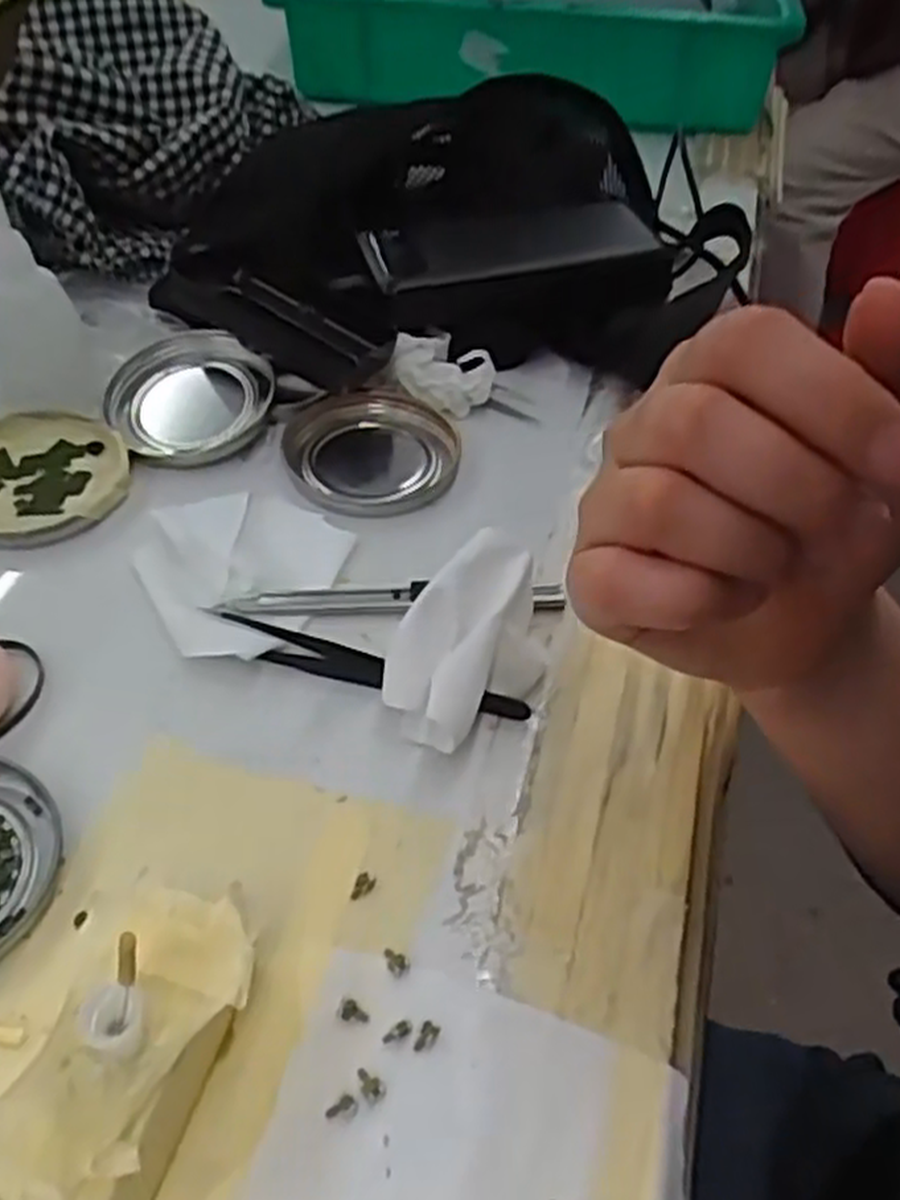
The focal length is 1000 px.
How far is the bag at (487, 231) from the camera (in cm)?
54.0
